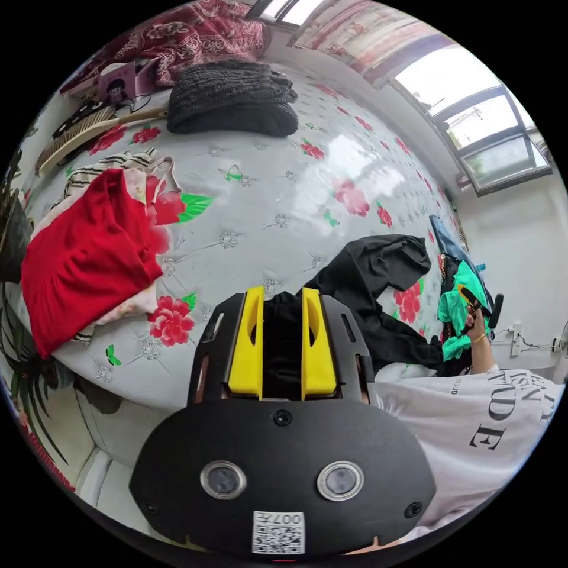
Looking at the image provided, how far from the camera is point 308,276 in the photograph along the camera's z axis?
268 mm

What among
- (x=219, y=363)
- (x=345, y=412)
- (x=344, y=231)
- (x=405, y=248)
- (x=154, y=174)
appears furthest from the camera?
(x=405, y=248)

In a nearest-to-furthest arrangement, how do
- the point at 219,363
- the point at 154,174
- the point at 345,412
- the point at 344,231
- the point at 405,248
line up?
1. the point at 345,412
2. the point at 219,363
3. the point at 154,174
4. the point at 344,231
5. the point at 405,248

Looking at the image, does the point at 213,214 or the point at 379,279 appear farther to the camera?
the point at 379,279

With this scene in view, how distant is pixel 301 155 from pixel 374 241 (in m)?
0.258

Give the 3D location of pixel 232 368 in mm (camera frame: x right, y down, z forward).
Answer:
(-24, 35, 66)

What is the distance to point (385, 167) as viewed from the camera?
0.468m

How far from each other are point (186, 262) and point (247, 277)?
0.283 ft

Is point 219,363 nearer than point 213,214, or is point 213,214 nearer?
point 219,363

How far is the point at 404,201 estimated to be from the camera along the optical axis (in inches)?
18.67

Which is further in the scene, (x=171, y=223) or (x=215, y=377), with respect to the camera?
(x=171, y=223)

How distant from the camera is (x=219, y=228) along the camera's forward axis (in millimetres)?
221

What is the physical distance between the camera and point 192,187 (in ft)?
0.684

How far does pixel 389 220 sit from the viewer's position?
39.6cm

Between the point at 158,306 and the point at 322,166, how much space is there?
42.6 centimetres

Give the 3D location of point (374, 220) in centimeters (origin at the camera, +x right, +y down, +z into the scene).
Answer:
(22.7, -17.1, 36.6)

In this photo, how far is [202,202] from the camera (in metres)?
0.214

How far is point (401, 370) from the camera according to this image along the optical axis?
0.339m

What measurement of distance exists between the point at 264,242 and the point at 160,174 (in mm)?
217

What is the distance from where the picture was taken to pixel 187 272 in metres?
0.198

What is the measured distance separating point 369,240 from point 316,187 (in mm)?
161

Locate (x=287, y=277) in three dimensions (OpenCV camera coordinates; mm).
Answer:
(3, -16, 254)

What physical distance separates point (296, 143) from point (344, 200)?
7.23 inches
